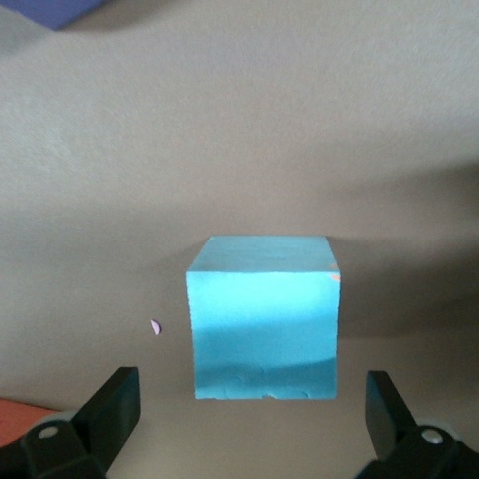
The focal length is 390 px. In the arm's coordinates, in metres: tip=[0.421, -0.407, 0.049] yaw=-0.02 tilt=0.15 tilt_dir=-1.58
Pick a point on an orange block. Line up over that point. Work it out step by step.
Orange block: pixel (2, 419)
Spot straight below the gripper: (253, 390)
Gap right in the picture: about -0.145 m
Gap up in the picture: about -0.045 m
Picture right, in the arm's axes = (cos(yaw), sin(yaw)) = (cos(-0.02), sin(-0.02)) = (1.000, -0.020)
Picture up, in the arm's axes = (-sin(yaw), cos(yaw)) = (0.020, 1.000)
Move = gap right * picture right + gap up * picture up = -0.145 * (1.000, -0.020) + (-0.045) * (0.020, 1.000) = (-0.146, -0.042) m
Target = tip + move = (0.421, -0.407) + (-0.146, -0.042) = (0.275, -0.449) m
Length of the move = sqrt((-0.146)^2 + (-0.042)^2) = 0.152 m
Lined up before moving (within 0.02 m)? 0.152 >= 0.02, so no
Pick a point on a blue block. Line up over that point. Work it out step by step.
Blue block: pixel (264, 293)
Spot straight below the gripper: (253, 390)
Gap right in the picture: about 0.006 m
Gap up in the picture: about 0.046 m
Picture right, in the arm's axes = (cos(yaw), sin(yaw)) = (cos(-0.02), sin(-0.02)) = (1.000, -0.020)
Picture up, in the arm's axes = (-sin(yaw), cos(yaw)) = (0.020, 1.000)
Move = gap right * picture right + gap up * picture up = 0.006 * (1.000, -0.020) + 0.046 * (0.020, 1.000) = (0.007, 0.046) m
Target = tip + move = (0.421, -0.407) + (0.007, 0.046) = (0.428, -0.361) m
Length of the move = sqrt(0.007^2 + 0.046^2) = 0.047 m
Lined up before moving (within 0.02 m)? 0.047 >= 0.02, so no
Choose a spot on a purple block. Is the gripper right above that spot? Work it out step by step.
Purple block: pixel (51, 17)
Spot straight below the gripper: (253, 390)
Gap right in the picture: about -0.088 m
Gap up in the picture: about 0.159 m
Picture right, in the arm's axes = (cos(yaw), sin(yaw)) = (cos(-0.02), sin(-0.02)) = (1.000, -0.020)
Picture up, in the arm's axes = (-sin(yaw), cos(yaw)) = (0.020, 1.000)
Move = gap right * picture right + gap up * picture up = -0.088 * (1.000, -0.020) + 0.159 * (0.020, 1.000) = (-0.085, 0.161) m
Target = tip + move = (0.421, -0.407) + (-0.085, 0.161) = (0.336, -0.246) m
Length of the move = sqrt((-0.085)^2 + 0.161^2) = 0.182 m
Lined up (within 0.02 m)? 0.182 >= 0.02, so no
